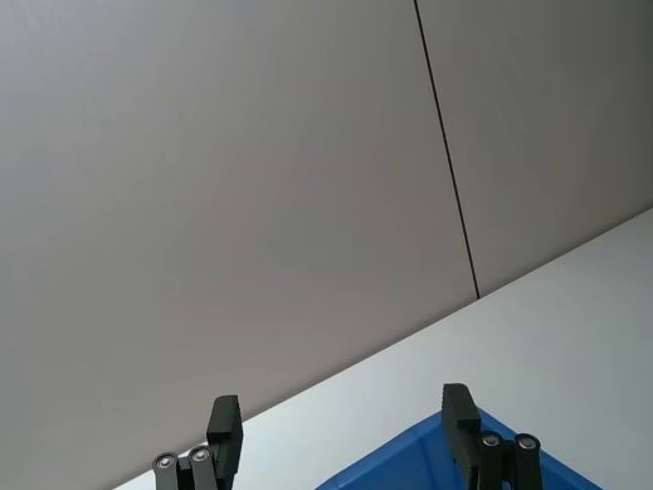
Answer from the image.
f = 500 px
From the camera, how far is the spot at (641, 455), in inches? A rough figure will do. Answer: About 16 in
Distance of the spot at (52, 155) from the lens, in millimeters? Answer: About 466 mm
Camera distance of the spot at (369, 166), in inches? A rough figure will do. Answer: About 24 in
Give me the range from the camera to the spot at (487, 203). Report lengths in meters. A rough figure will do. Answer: About 0.69 m
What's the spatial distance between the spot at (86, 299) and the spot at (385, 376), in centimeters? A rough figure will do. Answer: About 34 cm
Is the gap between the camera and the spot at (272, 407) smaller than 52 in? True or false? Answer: True
